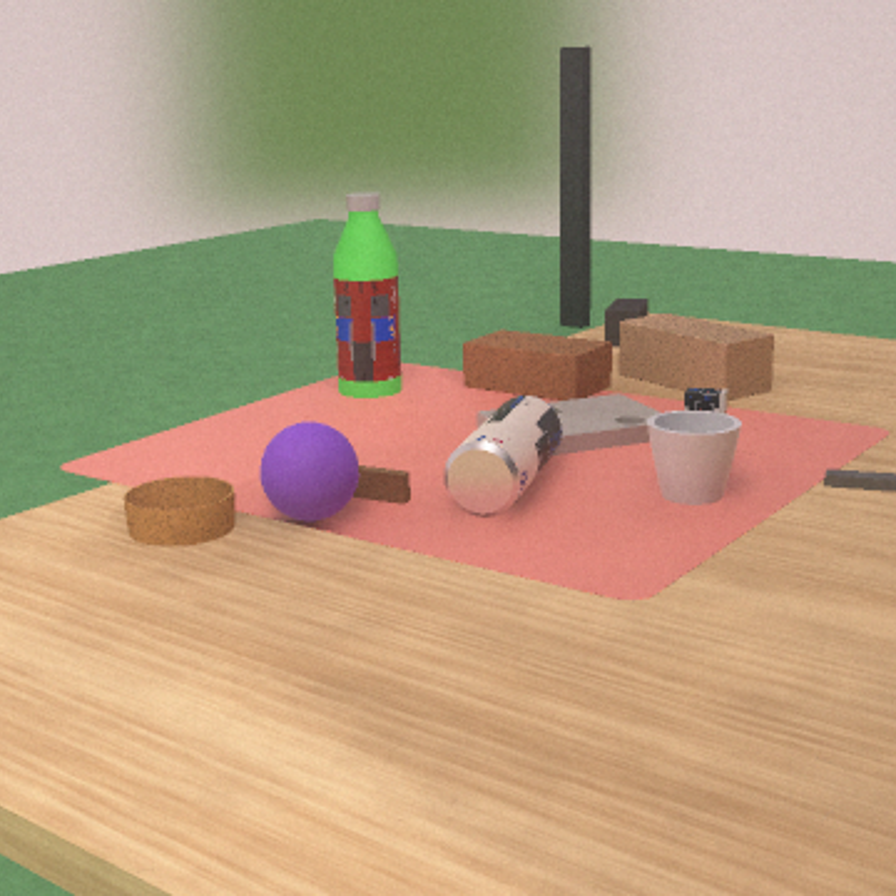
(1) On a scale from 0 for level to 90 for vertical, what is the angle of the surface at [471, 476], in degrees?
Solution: About 90°.
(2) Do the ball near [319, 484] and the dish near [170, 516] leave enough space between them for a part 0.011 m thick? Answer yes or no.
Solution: Yes.
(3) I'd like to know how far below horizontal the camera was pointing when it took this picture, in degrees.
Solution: About 16°.
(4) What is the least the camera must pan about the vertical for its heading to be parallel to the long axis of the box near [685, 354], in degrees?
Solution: About 35°.
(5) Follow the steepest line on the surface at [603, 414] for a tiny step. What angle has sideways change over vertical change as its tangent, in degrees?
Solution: About 90°.
